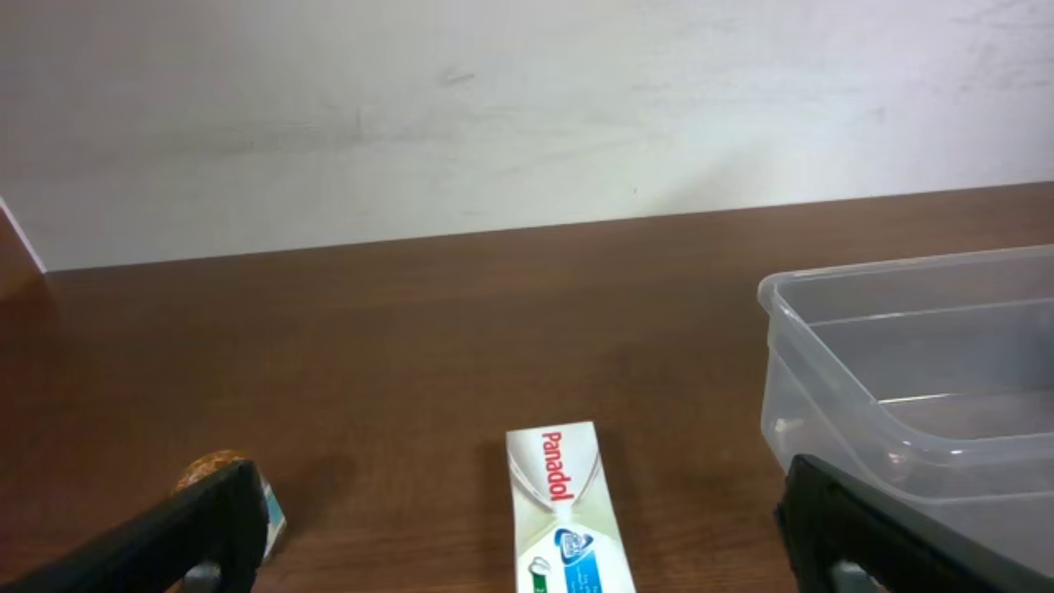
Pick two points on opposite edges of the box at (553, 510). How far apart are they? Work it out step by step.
Real size ≈ 4.6 cm
Opposite edges: (515, 513), (611, 507)
Size in the image = √((611 - 515)² + (513 - 507)²) = 96 px
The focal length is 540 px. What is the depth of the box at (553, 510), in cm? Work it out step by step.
Depth = focal length · real size / size in the image = 540 · 4.6 / 96 = 25.9 cm
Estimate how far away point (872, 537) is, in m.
0.072
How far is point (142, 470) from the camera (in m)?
0.331
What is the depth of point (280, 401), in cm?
38.0
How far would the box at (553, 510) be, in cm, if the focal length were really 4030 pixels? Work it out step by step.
Depth = focal length · real size / size in the image = 4030 · 4.6 / 96 = 193.1 cm
